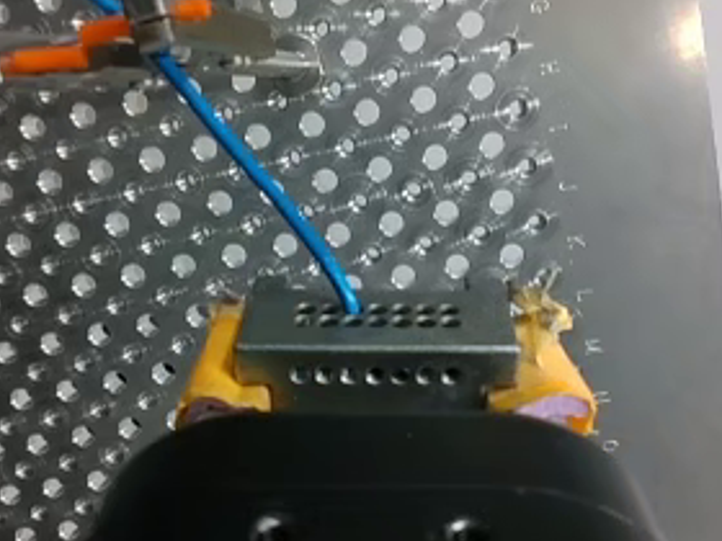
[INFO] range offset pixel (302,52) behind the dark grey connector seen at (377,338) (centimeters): 14
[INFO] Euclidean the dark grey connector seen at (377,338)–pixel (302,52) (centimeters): 17
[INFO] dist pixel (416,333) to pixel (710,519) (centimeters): 23
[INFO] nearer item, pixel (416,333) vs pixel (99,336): pixel (416,333)
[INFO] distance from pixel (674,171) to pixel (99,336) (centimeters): 22
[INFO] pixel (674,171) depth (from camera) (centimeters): 26
